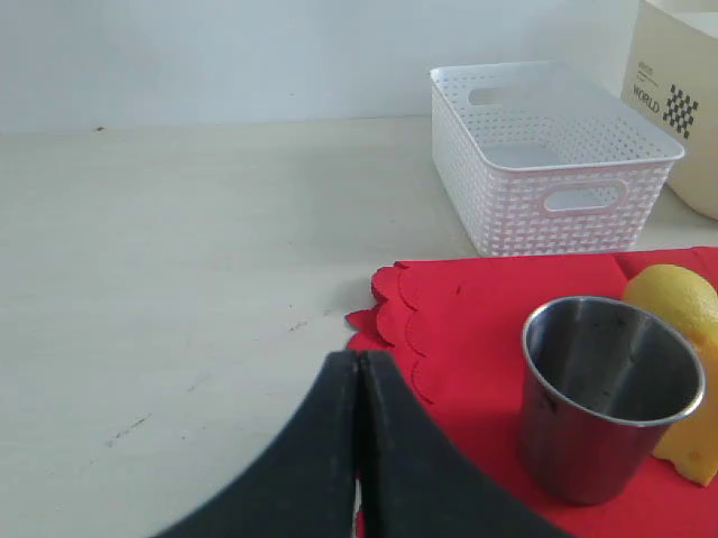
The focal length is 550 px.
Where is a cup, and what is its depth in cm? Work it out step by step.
Location: (606, 393)
Endpoints: (523, 460), (655, 316)
Span in the image = sqrt((655 - 523)**2 + (460 - 316)**2) = 195 px
True span ~ 9.8 cm
Depth = focal length * true span / span in the image = 550 * 9.8 / 195 = 27.6 cm
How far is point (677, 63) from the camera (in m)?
0.494
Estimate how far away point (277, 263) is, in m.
0.444
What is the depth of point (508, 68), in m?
0.556
